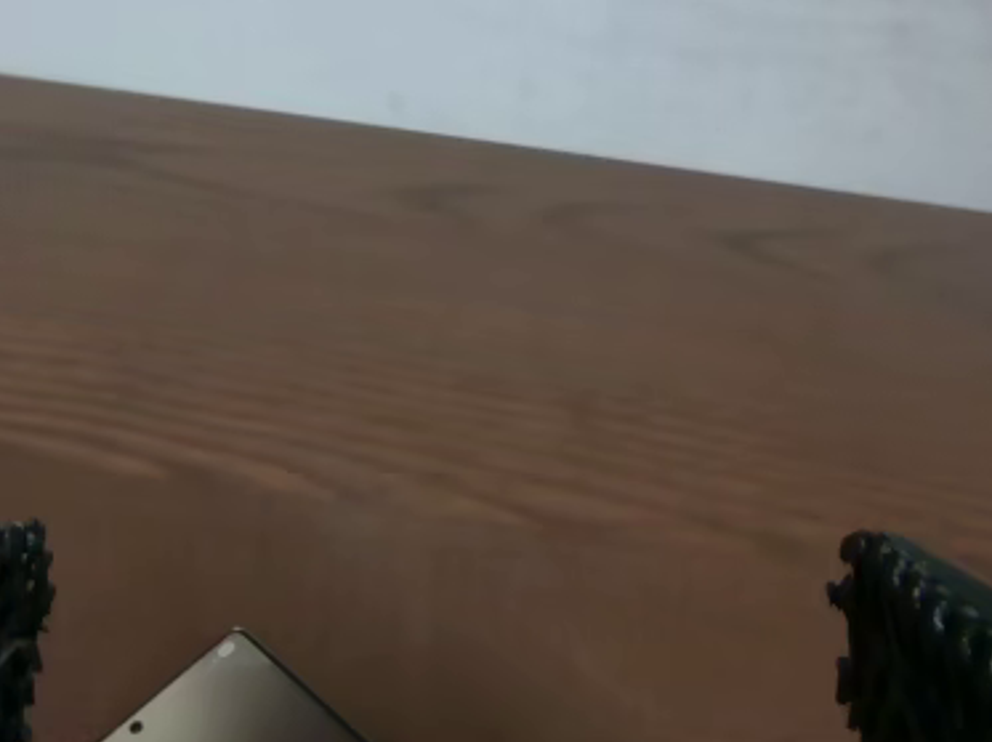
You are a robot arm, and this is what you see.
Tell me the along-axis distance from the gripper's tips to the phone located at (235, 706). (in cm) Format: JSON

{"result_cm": 9.5}

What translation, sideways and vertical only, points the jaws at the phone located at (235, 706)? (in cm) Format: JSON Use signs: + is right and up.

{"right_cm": -6.5, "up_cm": -14.8}

